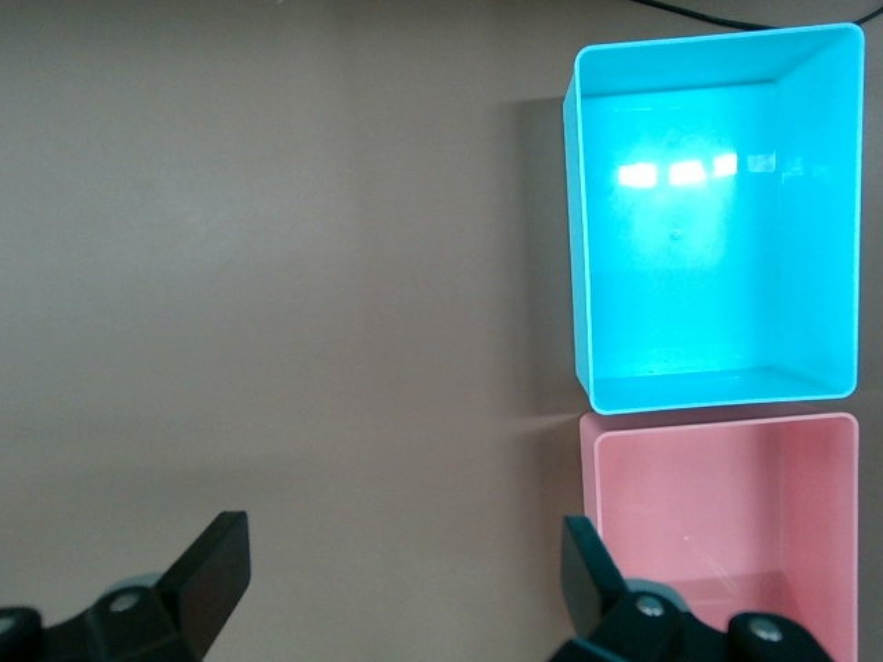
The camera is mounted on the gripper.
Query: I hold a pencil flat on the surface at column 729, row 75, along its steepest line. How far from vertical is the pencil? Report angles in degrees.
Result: ~7°
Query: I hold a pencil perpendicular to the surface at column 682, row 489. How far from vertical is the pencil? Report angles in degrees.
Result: ~0°
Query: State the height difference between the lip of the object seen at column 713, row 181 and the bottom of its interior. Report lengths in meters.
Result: ~0.09 m
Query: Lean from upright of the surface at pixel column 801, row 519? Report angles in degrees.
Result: ~4°
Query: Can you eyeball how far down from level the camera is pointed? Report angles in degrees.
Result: ~83°
